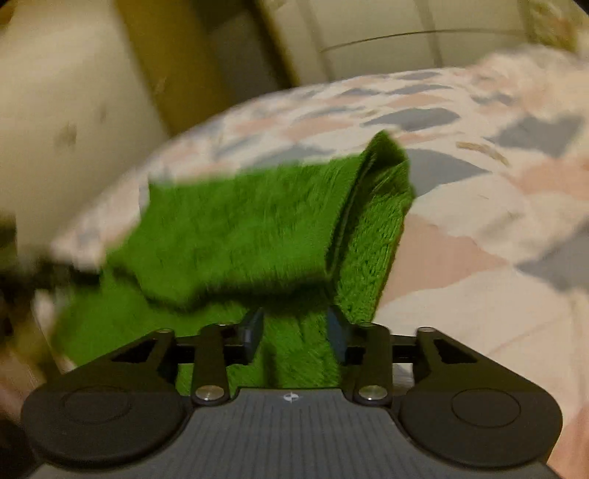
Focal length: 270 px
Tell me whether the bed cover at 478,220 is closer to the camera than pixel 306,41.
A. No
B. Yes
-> B
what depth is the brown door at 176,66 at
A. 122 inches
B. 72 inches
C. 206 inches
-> B
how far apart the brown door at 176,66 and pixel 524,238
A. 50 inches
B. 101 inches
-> B
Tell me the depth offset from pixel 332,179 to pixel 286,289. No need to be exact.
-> -2 inches
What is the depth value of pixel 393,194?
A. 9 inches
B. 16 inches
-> A
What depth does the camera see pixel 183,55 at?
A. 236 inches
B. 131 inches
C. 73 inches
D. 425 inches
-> C
